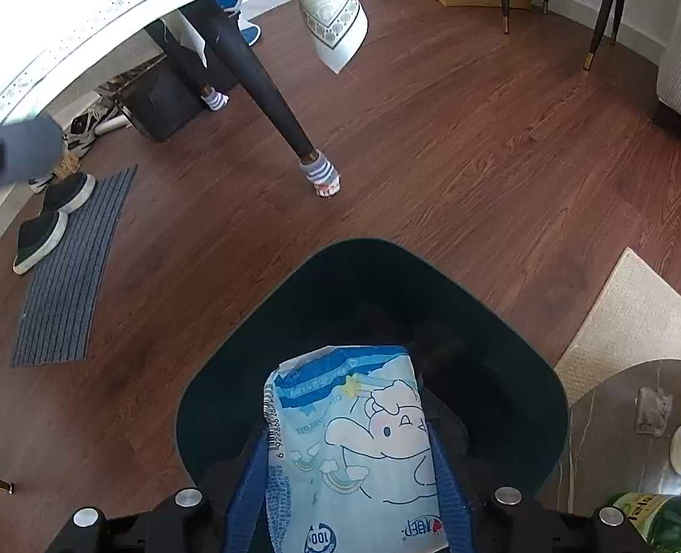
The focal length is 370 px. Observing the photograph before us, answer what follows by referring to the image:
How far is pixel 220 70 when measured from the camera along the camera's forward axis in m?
0.86

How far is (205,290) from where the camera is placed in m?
0.63

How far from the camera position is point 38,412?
593 millimetres

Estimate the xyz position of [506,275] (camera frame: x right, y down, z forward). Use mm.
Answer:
(260, -7, 532)

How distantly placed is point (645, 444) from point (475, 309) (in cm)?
28.9

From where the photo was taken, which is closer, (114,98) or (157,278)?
(157,278)

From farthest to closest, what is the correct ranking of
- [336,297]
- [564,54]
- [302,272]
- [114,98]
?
[564,54], [114,98], [336,297], [302,272]

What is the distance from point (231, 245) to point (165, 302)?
0.555 feet

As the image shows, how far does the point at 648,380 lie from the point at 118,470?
32.43 inches

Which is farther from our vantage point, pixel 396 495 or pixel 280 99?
pixel 280 99

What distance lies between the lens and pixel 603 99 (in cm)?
71.2

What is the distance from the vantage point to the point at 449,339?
0.987 ft

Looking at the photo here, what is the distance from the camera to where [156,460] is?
0.50 metres

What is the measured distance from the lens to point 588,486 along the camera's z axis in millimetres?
260

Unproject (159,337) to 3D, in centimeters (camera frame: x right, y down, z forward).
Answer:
(-33.5, 10.3, 60.5)

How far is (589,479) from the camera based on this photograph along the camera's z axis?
0.26m

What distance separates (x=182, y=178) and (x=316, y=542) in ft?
2.88

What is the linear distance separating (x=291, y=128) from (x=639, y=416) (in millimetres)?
614

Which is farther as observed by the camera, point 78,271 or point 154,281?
point 78,271

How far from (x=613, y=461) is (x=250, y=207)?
71.5 cm

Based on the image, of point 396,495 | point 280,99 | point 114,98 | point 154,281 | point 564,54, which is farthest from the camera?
point 564,54

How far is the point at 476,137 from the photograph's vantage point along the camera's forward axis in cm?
68.8

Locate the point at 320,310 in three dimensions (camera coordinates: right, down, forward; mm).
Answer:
(-18, 30, 316)
